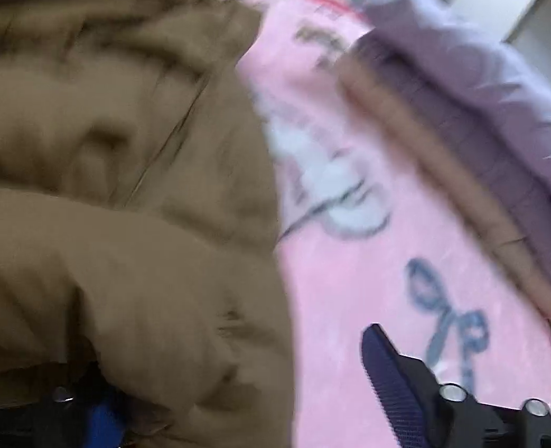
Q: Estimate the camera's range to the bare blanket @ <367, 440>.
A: 5.9 inches.
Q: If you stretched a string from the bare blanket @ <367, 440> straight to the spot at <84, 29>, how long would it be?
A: 13.4 inches.
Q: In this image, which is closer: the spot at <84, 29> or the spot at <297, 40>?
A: The spot at <84, 29>.
